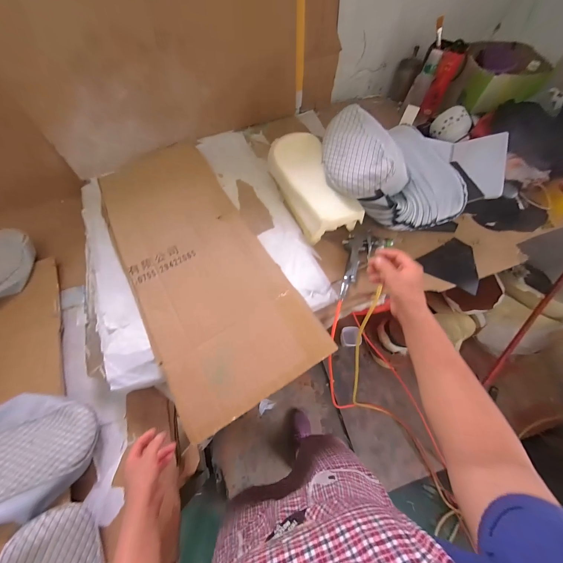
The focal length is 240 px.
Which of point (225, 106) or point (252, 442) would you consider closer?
point (225, 106)

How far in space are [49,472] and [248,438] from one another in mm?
760

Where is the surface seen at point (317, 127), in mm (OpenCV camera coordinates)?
(143, -609, 941)

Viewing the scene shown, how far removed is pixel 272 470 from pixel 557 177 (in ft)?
4.870

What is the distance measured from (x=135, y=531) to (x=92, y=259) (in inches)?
26.79

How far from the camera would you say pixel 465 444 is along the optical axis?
0.310 metres

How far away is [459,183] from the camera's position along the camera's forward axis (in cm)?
58.8

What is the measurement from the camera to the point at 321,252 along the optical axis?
699 mm

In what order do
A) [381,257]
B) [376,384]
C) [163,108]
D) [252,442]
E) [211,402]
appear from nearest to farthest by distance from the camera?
[381,257] < [211,402] < [163,108] < [252,442] < [376,384]

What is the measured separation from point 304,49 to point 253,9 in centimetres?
20.1

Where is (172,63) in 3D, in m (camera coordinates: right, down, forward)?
(-0.332, -0.662, 0.724)

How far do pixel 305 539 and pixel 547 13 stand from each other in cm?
158.6

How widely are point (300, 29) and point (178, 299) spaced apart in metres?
0.887

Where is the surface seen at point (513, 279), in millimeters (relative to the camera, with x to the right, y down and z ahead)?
(1018, -11, 1048)

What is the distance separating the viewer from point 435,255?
68.3 cm

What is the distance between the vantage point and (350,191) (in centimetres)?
57.5

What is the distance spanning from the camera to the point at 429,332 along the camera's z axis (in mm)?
367

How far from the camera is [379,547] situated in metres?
0.214

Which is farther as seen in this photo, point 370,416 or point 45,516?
point 370,416

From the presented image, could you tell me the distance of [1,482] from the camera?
507mm

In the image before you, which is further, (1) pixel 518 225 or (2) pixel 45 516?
(1) pixel 518 225

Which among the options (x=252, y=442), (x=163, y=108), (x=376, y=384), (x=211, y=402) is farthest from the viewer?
(x=376, y=384)

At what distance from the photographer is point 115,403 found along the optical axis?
0.650 meters
